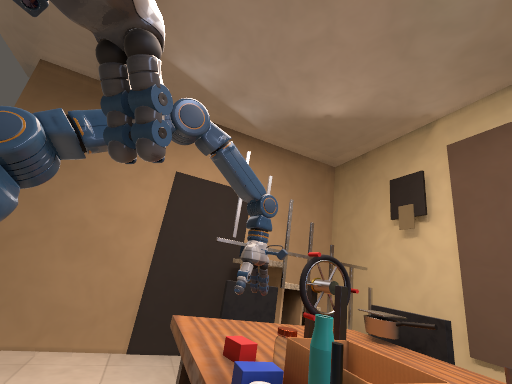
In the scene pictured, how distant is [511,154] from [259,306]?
2.518m

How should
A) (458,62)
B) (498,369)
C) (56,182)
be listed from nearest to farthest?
(498,369) → (458,62) → (56,182)

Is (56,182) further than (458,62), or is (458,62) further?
(56,182)

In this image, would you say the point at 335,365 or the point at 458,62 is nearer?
the point at 335,365

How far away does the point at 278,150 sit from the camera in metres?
3.989

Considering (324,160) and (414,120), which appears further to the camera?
(324,160)

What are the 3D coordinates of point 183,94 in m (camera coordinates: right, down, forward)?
(-0.925, -1.244, 3.128)

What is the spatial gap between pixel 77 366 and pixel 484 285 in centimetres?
356.5

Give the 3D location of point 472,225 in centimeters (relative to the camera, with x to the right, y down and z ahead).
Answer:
(199.2, 30.8, 225.5)

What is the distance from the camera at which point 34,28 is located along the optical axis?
2.495 m

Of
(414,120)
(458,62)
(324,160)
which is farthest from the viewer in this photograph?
(324,160)

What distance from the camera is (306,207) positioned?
3.948 meters

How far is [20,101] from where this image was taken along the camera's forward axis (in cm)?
271.9

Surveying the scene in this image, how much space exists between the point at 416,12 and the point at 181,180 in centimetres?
284.6

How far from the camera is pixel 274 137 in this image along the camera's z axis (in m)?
3.771

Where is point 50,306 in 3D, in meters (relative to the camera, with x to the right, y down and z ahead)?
(-2.029, 1.130, 2.420)

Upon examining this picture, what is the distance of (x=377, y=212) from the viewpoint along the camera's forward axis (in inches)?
130.23

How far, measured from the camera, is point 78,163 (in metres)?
2.804

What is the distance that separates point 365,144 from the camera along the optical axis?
3585 millimetres

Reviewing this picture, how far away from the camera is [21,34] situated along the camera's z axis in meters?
2.594

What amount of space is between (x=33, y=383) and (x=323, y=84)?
3.565m

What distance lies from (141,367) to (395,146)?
152.50 inches

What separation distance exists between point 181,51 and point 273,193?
2183 millimetres
